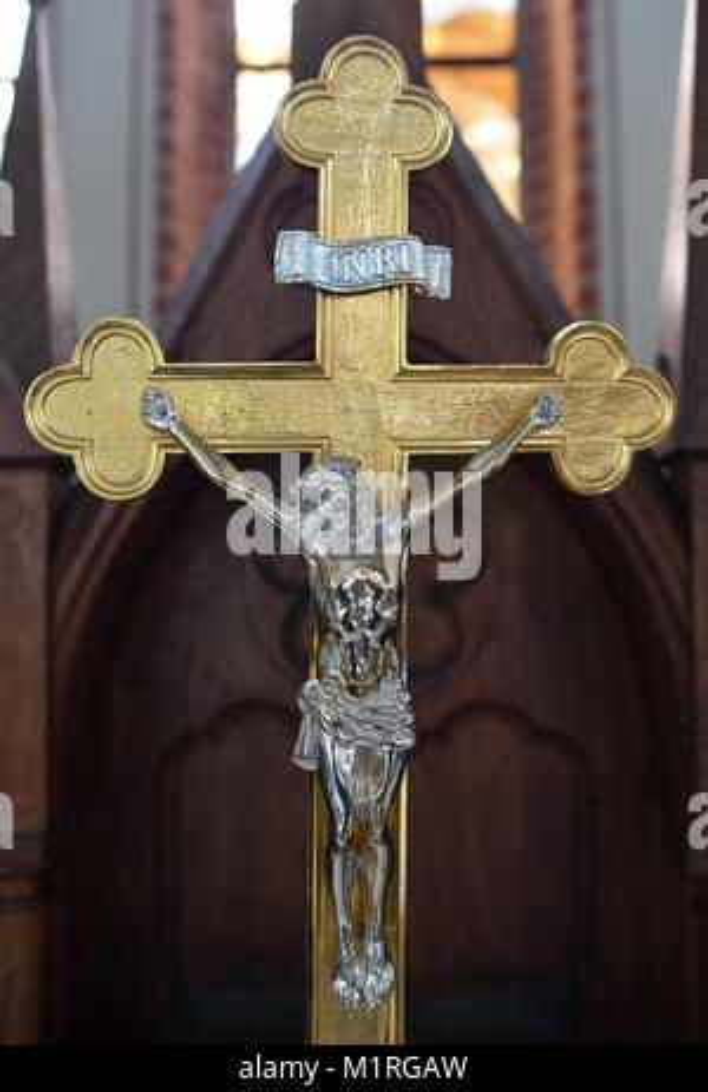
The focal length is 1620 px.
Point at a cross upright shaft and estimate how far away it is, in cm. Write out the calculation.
Location: (352, 385)
Edge pixels: (331, 1036), (359, 38)
Span in the image = sqrt((359 - 331)**2 + (1036 - 38)**2) = 998 px
Real span ~ 47.5 cm
Depth = focal length * real span / span in the image = 1620 * 47.5 / 998 = 77.1 cm
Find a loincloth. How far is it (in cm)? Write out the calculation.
Location: (352, 718)
Edge pixels: (300, 725), (414, 713)
Span in the image = sqrt((414 - 300)**2 + (725 - 713)**2) = 115 px
Real span ~ 5.1 cm
Depth = focal length * real span / span in the image = 1620 * 5.1 / 115 = 71.8 cm
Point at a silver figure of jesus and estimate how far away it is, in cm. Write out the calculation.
Location: (350, 661)
Edge pixels: (341, 458), (369, 1005)
Span in the image = sqrt((369 - 341)**2 + (1005 - 458)**2) = 548 px
Real span ~ 24.9 cm
Depth = focal length * real span / span in the image = 1620 * 24.9 / 548 = 73.6 cm
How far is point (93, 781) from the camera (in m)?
0.920
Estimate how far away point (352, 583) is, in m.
0.729
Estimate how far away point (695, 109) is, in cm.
86.7
